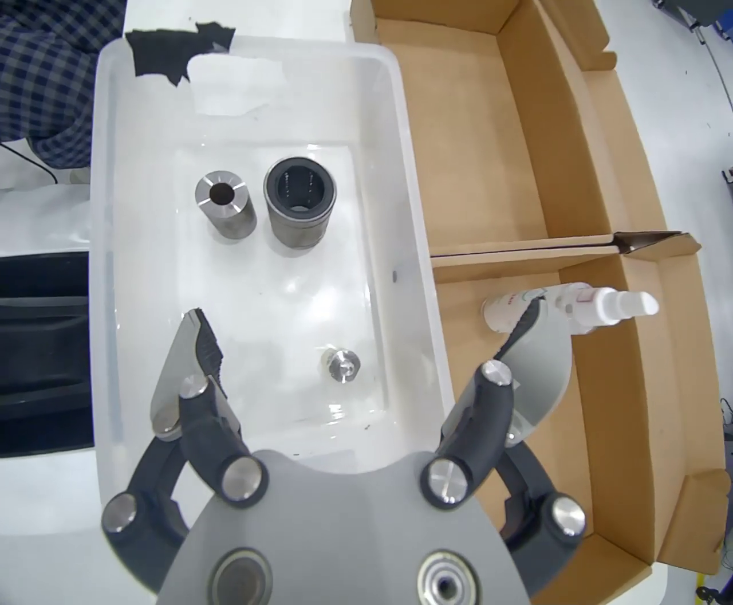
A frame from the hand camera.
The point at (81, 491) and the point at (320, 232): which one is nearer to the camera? point at (320, 232)
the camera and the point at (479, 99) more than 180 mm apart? Yes.
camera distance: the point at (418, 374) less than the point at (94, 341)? No.
